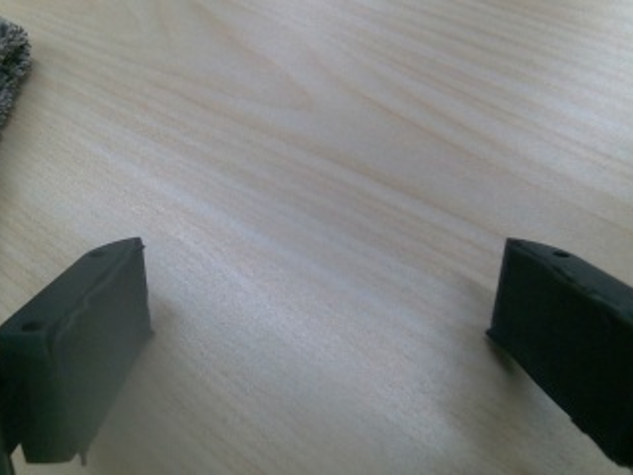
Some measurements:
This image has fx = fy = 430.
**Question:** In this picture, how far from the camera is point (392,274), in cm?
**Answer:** 11.0cm

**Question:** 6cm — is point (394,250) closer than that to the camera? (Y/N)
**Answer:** N

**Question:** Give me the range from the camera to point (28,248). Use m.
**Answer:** 0.106m

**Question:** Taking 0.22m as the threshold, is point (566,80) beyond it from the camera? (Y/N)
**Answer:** N

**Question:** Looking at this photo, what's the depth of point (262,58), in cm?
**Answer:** 14.4cm

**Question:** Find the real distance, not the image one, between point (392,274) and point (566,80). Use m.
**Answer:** 0.095m

